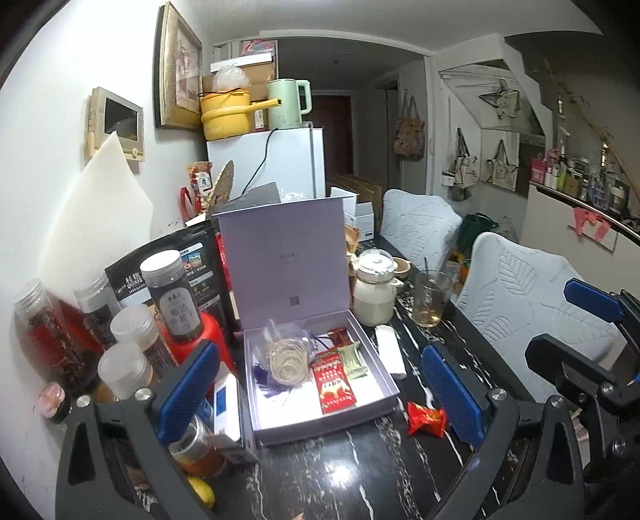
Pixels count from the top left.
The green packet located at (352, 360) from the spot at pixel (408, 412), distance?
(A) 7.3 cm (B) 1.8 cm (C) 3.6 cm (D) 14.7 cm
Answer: (D)
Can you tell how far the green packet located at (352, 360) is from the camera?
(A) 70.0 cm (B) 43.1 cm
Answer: (B)
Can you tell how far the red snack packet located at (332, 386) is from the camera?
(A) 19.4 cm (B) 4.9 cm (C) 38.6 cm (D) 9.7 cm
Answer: (C)
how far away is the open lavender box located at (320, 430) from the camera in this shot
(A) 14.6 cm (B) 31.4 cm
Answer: (B)
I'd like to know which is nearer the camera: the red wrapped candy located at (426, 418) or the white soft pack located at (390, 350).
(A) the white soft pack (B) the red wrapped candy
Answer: (B)
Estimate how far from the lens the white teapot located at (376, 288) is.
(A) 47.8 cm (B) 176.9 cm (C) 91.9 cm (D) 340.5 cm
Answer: (A)
